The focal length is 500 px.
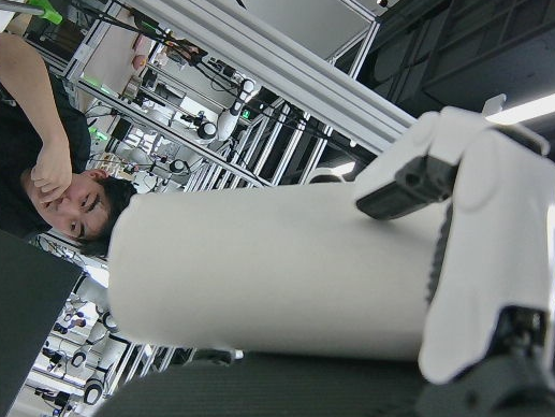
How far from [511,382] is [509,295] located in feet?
0.043

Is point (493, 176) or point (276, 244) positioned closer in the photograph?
point (493, 176)

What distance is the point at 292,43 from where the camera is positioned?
594 millimetres

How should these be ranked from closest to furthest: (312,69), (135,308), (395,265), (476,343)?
(476,343) < (395,265) < (135,308) < (312,69)

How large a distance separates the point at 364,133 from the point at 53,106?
30.23 inches

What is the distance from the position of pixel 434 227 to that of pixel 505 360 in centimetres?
4.9

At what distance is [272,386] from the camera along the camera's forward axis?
0.101 meters

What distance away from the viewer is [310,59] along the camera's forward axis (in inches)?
23.58

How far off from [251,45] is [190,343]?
49.2 cm

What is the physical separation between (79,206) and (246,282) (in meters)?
1.113

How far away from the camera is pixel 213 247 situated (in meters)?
0.132

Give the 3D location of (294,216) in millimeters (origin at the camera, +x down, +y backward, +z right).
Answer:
(2, -132, 5)

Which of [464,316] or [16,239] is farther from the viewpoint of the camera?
[16,239]

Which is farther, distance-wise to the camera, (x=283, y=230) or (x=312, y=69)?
(x=312, y=69)

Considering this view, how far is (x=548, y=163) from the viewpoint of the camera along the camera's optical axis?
91mm

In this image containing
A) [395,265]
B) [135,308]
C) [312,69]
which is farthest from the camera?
[312,69]

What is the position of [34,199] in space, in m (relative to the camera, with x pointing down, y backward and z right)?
(-0.022, -1.172, -0.572)

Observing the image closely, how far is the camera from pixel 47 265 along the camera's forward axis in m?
0.635

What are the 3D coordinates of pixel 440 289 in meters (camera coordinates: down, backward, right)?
(0.014, -0.086, 0.028)

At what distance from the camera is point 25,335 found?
627mm

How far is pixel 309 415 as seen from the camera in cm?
8.9

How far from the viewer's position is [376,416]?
88mm

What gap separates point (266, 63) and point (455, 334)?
1.778 feet
